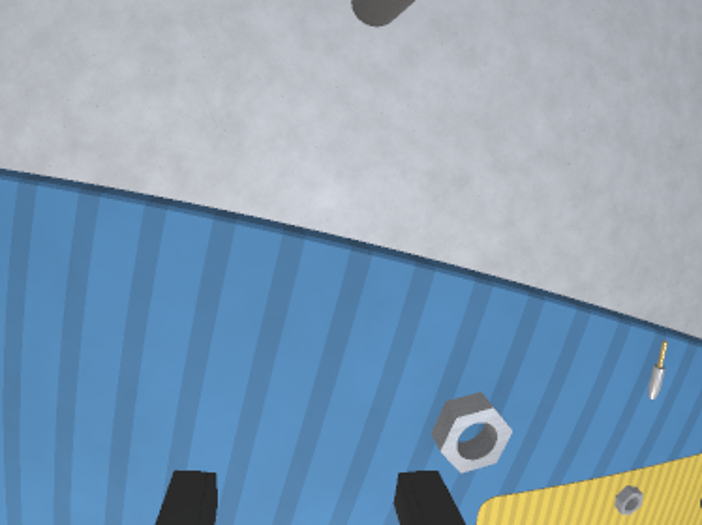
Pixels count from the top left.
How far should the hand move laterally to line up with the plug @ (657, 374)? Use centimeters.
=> Around 24.0 centimeters to the right.
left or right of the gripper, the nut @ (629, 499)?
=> I'm going with right.
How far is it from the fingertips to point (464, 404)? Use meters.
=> 0.184 meters.
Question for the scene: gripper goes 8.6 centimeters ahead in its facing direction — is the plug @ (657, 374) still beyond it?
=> yes
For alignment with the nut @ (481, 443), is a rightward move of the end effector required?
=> yes
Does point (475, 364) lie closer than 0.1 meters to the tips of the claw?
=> no
